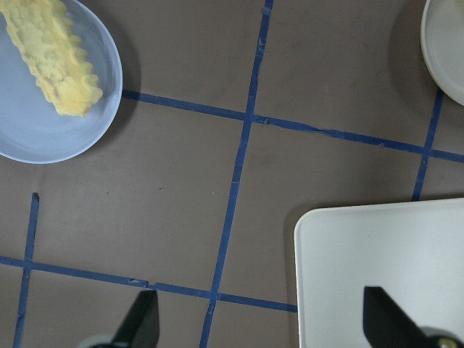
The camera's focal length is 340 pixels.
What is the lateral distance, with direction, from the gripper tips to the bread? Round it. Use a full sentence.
I need to move sideways to line up with the bread, and the move is 8 in to the left.
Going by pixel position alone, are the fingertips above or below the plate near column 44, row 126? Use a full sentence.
The fingertips appear below the plate near column 44, row 126 in the picture.
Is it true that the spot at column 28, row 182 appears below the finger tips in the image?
No.
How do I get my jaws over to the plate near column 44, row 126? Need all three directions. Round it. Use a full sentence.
I can touch the plate with my fingertips by moving 10 in to the left, 3 in up and 10 in forward.
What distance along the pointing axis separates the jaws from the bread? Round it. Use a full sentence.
The forward distance from the fingertips along the gripper's axis to the bread is 9 in.
